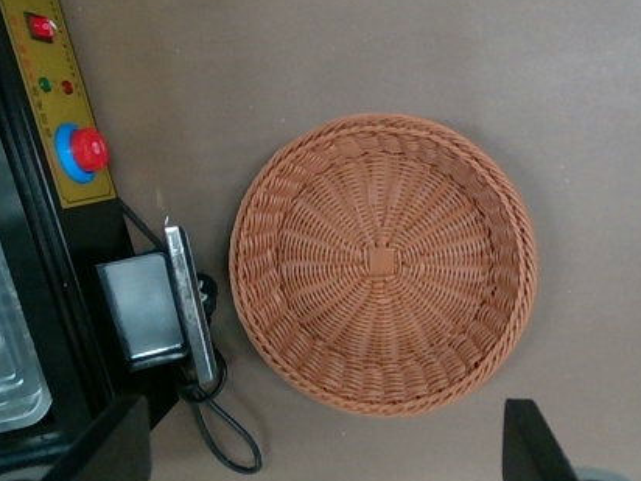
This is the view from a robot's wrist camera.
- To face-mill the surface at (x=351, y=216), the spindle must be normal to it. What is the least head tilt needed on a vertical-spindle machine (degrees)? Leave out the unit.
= 2
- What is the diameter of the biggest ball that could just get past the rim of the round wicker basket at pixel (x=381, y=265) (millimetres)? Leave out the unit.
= 271
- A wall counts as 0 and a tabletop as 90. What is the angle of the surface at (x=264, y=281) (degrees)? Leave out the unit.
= 33
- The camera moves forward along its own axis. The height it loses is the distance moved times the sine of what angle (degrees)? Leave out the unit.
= 76
